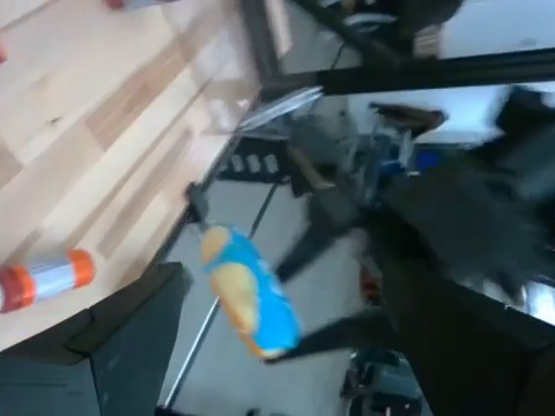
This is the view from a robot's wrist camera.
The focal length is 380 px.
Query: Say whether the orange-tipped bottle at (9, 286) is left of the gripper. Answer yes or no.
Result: Yes
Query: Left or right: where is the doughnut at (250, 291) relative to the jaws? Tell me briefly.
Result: That's left.
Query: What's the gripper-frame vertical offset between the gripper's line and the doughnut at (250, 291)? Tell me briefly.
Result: Approximately 1.7 in down.
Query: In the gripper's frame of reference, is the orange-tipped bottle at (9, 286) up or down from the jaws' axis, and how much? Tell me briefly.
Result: Shift 3.6 in down to line up.
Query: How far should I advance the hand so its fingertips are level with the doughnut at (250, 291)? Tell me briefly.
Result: Roughly 2.4 in.
